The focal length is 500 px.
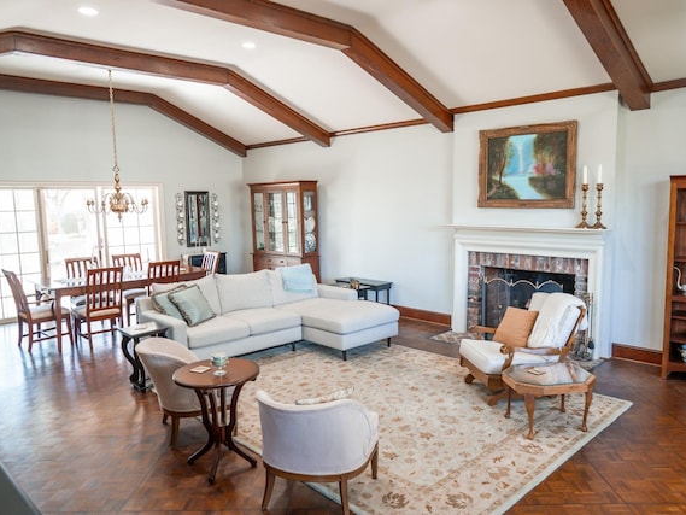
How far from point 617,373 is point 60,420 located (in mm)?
5275

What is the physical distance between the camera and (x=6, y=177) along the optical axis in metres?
7.70

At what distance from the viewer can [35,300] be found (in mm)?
7330

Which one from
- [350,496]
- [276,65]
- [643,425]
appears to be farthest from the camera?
[276,65]

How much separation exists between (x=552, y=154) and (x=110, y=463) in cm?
523

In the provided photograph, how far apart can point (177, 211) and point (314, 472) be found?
7.59 m

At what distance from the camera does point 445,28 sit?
16.2 feet

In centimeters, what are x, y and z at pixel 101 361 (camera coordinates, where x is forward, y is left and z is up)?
(593, 279, -120)

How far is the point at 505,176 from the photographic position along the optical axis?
19.9 ft

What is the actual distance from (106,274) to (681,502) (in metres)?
6.34

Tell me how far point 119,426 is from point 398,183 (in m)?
4.91

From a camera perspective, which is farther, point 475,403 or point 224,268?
point 224,268

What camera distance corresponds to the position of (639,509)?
2.89 meters

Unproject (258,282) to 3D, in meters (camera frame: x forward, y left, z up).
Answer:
(6.44, 1.07, -0.32)

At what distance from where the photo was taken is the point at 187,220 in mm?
9672

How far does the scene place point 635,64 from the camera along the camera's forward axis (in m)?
4.71

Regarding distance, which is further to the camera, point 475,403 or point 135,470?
point 475,403

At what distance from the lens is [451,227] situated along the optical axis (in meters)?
6.80

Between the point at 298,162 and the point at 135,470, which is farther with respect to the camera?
the point at 298,162

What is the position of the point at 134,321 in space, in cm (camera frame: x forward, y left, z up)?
(772, 314, -96)

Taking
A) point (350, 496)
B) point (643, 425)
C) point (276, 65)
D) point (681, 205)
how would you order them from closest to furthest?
point (350, 496), point (643, 425), point (681, 205), point (276, 65)

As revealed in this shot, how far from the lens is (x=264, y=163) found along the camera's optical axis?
9.90 m

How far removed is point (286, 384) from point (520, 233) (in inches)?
129
